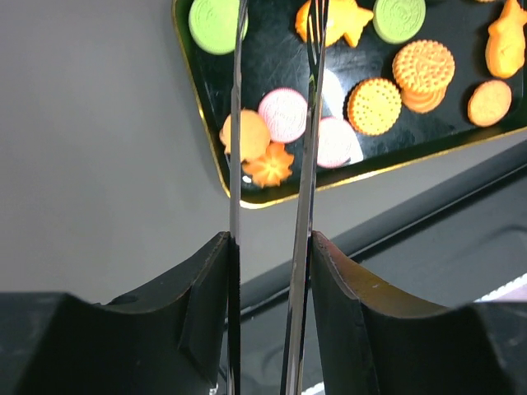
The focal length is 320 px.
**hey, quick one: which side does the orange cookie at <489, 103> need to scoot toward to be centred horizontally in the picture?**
Left.

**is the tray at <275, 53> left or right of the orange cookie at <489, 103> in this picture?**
Left.

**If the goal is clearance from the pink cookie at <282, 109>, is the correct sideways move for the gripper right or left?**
Left.

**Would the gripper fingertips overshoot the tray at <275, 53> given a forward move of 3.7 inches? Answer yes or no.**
No.

